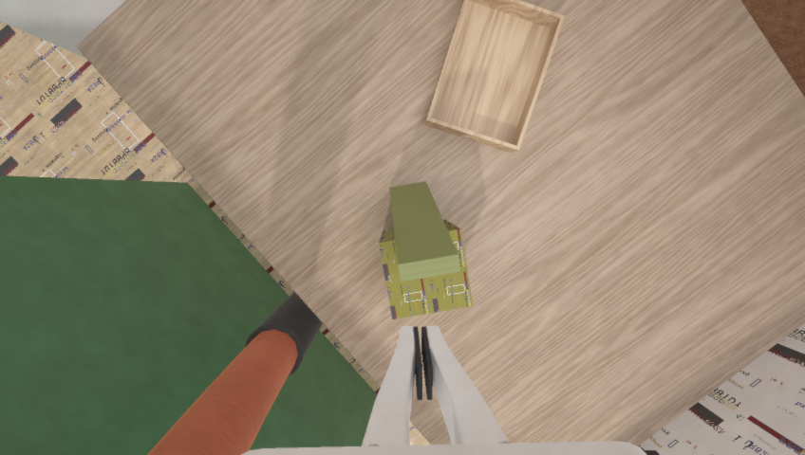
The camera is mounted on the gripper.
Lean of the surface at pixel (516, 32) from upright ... 90°
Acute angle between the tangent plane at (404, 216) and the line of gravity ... 19°
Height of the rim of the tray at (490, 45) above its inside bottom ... 3.0 centimetres
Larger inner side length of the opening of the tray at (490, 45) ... 17.9 centimetres
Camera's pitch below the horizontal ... 84°
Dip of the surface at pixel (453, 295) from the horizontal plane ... 0°
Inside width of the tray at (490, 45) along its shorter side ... 12.7 centimetres
